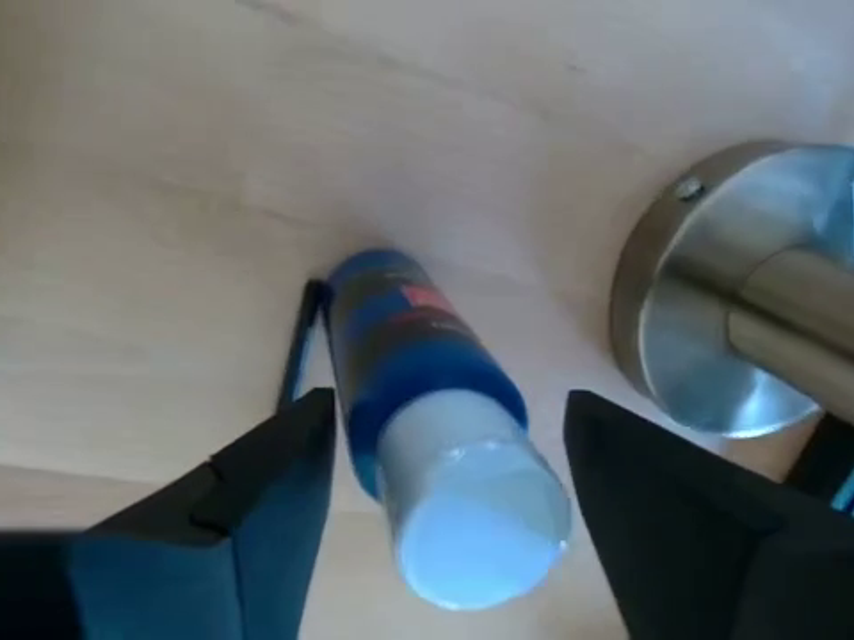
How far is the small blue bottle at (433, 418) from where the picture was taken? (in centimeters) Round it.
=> 9 cm
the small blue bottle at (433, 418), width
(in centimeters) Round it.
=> 3 cm
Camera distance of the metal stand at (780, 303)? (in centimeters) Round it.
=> 16 cm
